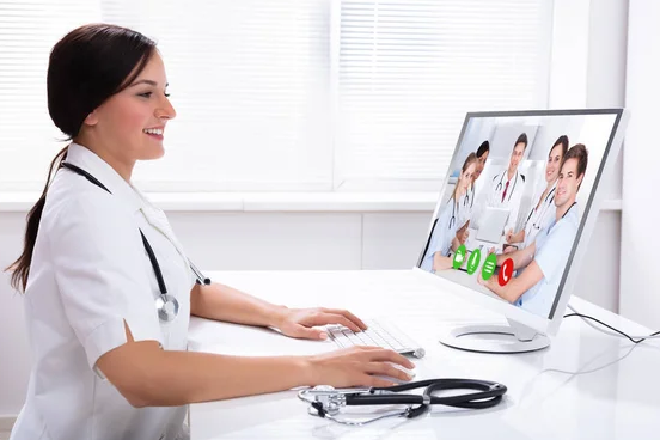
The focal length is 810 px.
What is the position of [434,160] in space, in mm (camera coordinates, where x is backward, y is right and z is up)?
(-3322, 431, 244)

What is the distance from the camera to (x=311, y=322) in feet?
4.99

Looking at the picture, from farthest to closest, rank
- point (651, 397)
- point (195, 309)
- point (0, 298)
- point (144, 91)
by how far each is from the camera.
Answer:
point (0, 298) → point (195, 309) → point (144, 91) → point (651, 397)

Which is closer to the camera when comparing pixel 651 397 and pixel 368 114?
pixel 651 397

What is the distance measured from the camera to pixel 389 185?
3305 millimetres

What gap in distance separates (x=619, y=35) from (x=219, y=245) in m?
1.71

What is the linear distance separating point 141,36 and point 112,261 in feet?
1.38

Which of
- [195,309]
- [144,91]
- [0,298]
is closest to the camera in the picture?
[144,91]

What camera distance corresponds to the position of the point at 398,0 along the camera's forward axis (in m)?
3.22

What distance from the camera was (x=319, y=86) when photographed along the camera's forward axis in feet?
10.6

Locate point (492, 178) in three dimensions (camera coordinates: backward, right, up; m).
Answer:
(-1.47, 0.30, 0.08)

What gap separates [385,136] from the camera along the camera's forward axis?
328 cm

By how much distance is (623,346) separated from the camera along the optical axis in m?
1.43

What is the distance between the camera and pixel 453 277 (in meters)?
1.51

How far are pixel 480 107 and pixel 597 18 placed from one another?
0.57m

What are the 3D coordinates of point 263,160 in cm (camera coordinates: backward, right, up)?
(-322, -26, 24)

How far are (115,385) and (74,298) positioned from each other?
135 mm

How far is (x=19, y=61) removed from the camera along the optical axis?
3051mm

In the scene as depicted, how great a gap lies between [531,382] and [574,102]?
2.14 meters

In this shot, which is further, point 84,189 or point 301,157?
point 301,157

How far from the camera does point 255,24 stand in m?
3.14

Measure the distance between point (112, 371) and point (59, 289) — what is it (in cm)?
17

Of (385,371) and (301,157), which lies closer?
(385,371)
